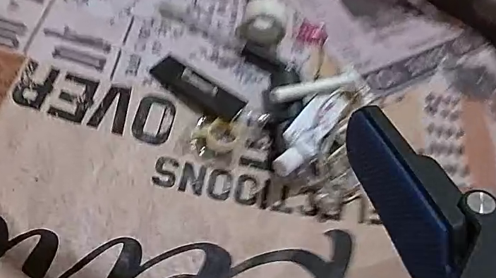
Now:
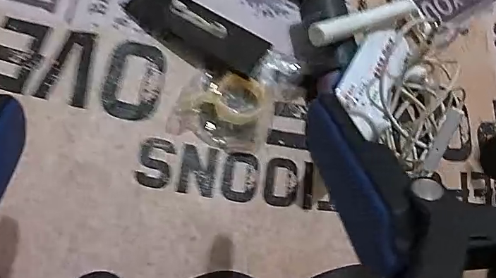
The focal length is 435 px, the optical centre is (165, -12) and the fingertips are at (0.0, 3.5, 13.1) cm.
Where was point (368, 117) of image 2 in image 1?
[303, 153]
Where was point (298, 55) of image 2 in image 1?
[265, 109]
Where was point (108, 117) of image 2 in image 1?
[136, 142]
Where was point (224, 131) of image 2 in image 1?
[211, 155]
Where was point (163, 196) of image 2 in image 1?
[169, 193]
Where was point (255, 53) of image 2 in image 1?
[235, 107]
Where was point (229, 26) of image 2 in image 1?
[219, 89]
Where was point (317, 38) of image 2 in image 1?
[274, 98]
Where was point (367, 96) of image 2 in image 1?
[304, 139]
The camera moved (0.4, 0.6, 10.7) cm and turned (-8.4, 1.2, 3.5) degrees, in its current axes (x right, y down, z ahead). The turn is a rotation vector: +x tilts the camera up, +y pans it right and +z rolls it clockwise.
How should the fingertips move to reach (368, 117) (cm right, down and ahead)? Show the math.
Same point in image 1: (303, 153)
Lens distortion: too large to triangulate
Depth: about 16.5 cm
Right of the camera: about 8.7 cm
Down from the camera: about 5.5 cm
From the fingertips = (right, down, depth) - fingertips = (8.7, 5.5, 16.5) - (0.0, 3.5, 13.1) = (8.7, 2.0, 3.4) cm
Between the fingers? no
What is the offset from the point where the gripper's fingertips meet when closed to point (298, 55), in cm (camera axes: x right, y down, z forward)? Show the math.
Same point in image 1: (265, 109)
Lens distortion: small
Corrected for the turn = (265, 109) rotated by (8.4, -1.2, -3.5) degrees = (258, 36)
Disparity in x = 258 - 298 = -40 px
Pixels from centre = 258 - 165 = 93 px
Depth = (focal length * move right - pixels from centre * move ahead) / disparity = (435 * 0.4 - 93 * 10.7) / (-40) = (174 - 995.1) / (-40) = -821.1 / (-40) = 20.5 cm
Right of the camera: about 6.6 cm
Down from the camera: about 3.3 cm
From the fingertips = (right, down, depth) - fingertips = (6.6, 3.3, 20.5) - (0.0, 3.5, 13.1) = (6.6, -0.2, 7.4) cm
Between the fingers? no
